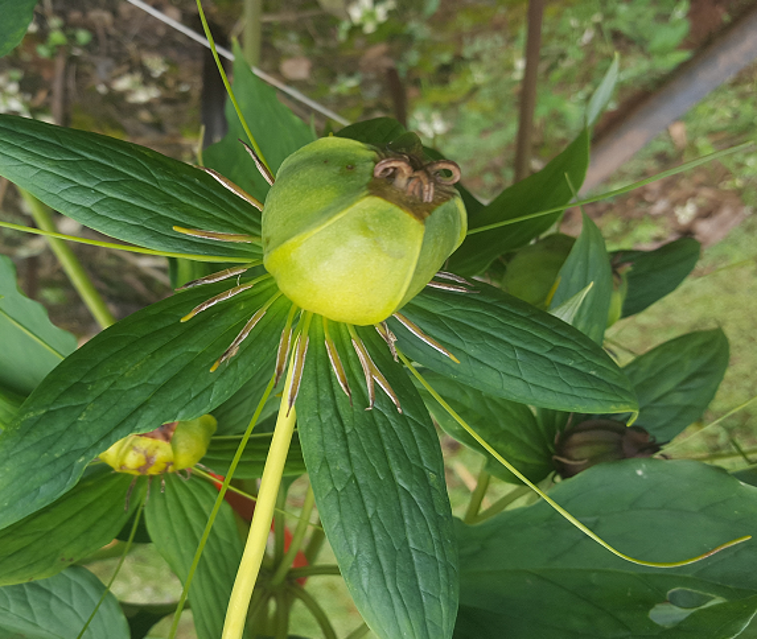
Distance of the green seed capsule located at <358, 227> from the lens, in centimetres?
Maybe 13.2 centimeters.

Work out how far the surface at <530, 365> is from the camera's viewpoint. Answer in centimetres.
16.2 centimeters or so.

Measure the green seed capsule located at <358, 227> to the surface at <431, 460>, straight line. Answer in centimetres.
Looks like 4.6 centimeters.

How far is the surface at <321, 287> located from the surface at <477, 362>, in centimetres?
Roughly 3.8 centimeters.

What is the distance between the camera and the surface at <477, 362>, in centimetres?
That's 16.3 centimeters.

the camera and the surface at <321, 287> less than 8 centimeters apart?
No

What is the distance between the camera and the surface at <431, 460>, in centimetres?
About 15.6 centimeters from the camera.

